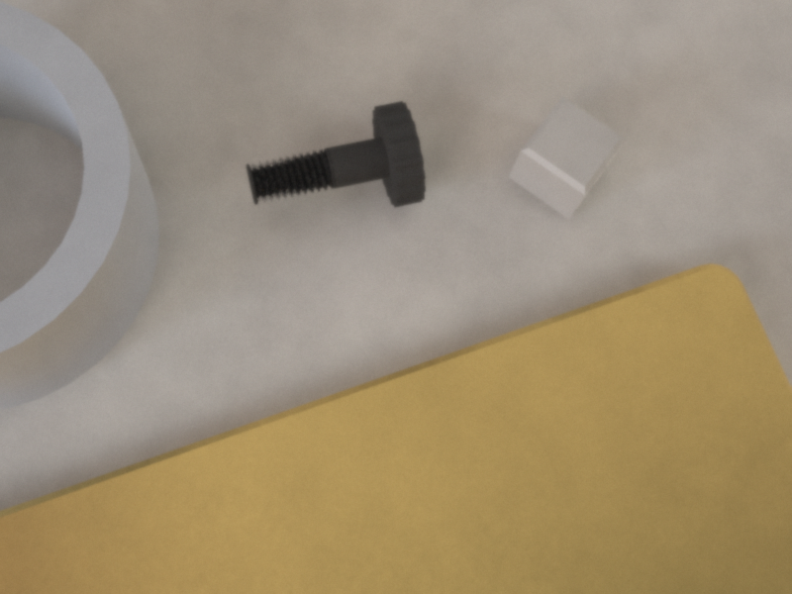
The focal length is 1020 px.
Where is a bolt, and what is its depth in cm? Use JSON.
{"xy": [353, 163], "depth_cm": 28.1}
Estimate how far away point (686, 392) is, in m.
0.279
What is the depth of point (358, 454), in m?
0.267
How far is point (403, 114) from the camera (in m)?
0.278
